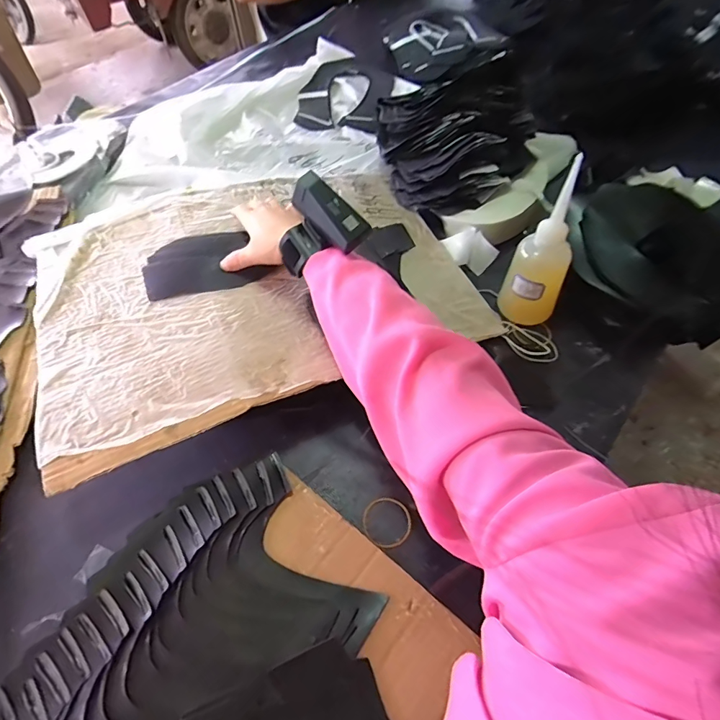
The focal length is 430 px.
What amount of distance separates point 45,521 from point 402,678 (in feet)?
1.15

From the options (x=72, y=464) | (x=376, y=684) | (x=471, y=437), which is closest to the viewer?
(x=471, y=437)

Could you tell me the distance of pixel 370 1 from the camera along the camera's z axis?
44.30 inches

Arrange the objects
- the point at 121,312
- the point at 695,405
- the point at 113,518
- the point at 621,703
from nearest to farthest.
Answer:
the point at 621,703, the point at 113,518, the point at 121,312, the point at 695,405

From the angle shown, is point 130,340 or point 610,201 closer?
point 130,340

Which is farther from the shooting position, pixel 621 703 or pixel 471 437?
pixel 471 437

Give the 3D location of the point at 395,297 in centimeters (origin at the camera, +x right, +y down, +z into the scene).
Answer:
(2.8, -4.9, 33.8)

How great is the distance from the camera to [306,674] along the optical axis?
1.070 feet

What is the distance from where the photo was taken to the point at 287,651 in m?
0.33

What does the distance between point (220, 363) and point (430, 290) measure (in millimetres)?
253

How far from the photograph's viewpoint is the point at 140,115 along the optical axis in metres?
0.78

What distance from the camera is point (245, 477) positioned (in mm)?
419

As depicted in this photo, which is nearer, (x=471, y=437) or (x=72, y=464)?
(x=471, y=437)

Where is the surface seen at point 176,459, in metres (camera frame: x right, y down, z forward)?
(-0.185, 0.101, 0.433)

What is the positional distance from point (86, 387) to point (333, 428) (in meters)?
0.24

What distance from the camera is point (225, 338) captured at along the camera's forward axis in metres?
0.42

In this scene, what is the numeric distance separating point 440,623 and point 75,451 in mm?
337

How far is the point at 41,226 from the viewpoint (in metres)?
0.61

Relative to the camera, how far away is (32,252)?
51.9cm

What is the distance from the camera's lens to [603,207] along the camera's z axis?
0.51 meters

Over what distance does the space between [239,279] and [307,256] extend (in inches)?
4.71

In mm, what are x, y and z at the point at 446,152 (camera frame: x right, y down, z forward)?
(115, -277, 572)

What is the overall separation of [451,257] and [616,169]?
1.142 ft
